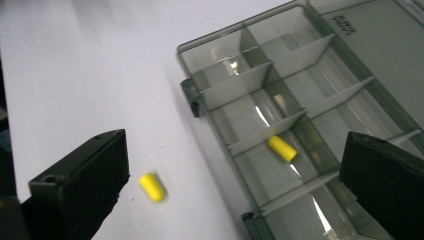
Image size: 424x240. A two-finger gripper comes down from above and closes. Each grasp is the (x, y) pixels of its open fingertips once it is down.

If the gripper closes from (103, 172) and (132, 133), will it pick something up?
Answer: No

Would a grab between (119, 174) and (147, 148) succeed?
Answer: No

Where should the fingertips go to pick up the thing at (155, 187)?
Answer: [[138, 201], [170, 174]]

